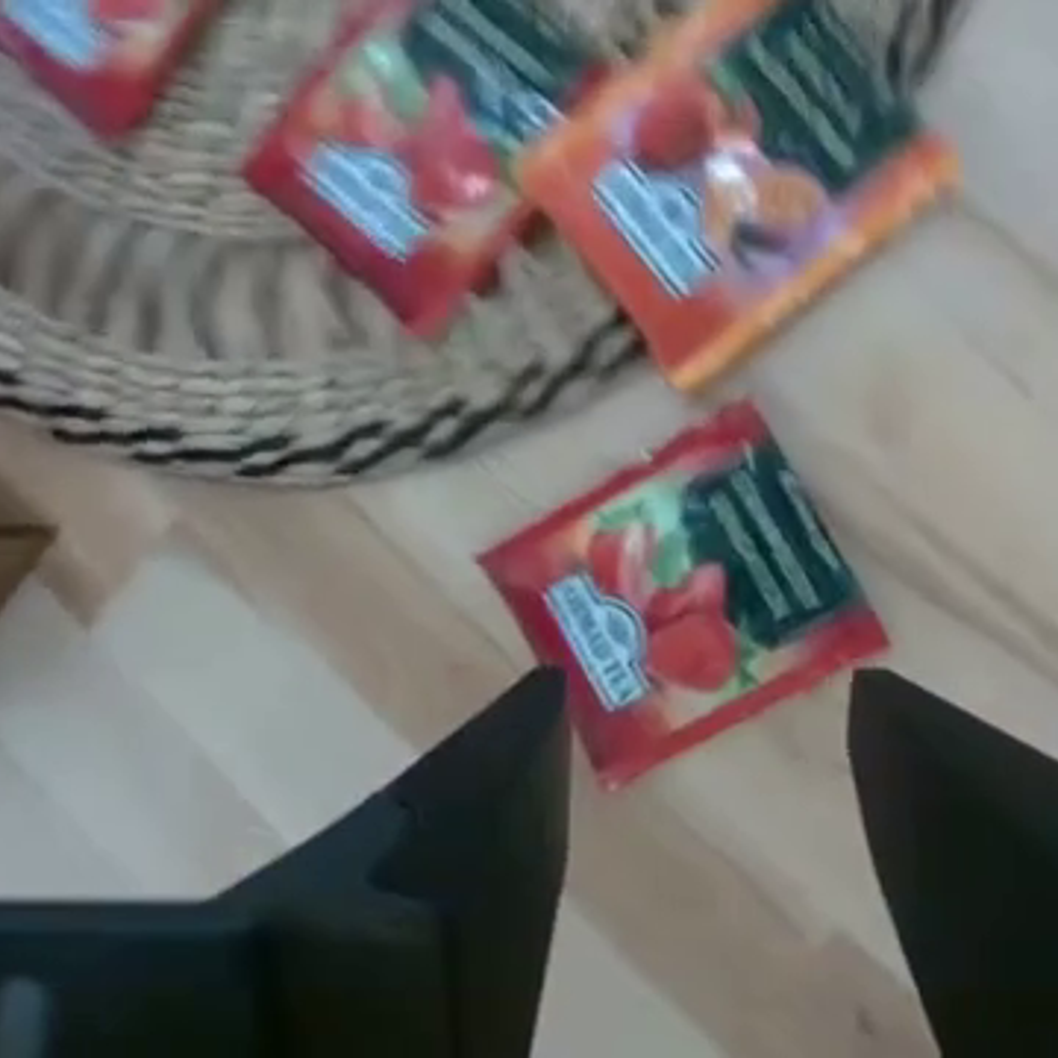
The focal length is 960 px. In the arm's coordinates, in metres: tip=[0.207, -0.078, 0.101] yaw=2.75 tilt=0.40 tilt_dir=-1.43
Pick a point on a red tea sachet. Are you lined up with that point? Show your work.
Red tea sachet: at (680, 586)
Going straight down, the gripper lands at: (771, 609)
Gap right in the picture ~ -0.021 m
Gap up in the picture ~ 0.006 m
Picture right, in the arm's axes = (cos(yaw), sin(yaw)) = (cos(2.75), sin(2.75)) = (-0.924, 0.382)
Picture up, in the arm's axes = (-sin(yaw), cos(yaw)) = (-0.382, -0.924)
Move = gap right * picture right + gap up * picture up = -0.021 * (-0.924, 0.382) + 0.006 * (-0.382, -0.924) = (0.017, -0.014) m
New position = tip + move = (0.207, -0.078) + (0.017, -0.014) = (0.224, -0.092) m
Distance to move = sqrt(0.017**2 + (-0.014)**2) = 0.022 m
Lined up (within 0.02 m)? 0.022 >= 0.02, so no
